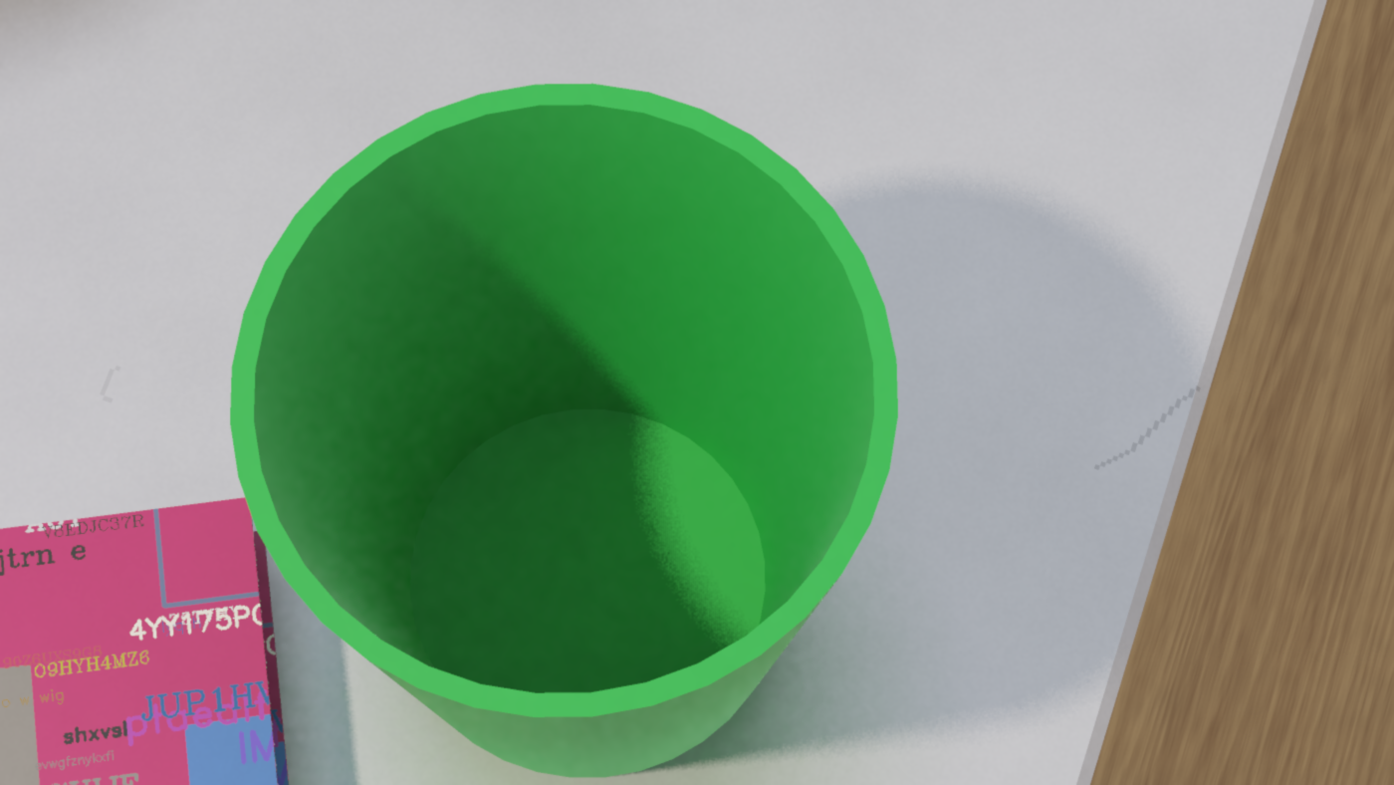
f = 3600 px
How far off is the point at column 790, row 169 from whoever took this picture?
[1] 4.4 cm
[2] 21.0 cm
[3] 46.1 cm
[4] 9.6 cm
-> [3]
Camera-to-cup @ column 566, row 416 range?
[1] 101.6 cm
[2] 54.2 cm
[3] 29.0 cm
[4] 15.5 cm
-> [2]
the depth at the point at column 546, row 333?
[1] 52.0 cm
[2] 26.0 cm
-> [1]
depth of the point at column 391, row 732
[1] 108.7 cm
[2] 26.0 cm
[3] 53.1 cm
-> [3]
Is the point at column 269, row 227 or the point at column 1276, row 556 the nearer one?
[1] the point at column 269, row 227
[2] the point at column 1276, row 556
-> [1]
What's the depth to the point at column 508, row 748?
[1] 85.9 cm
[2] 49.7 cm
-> [2]
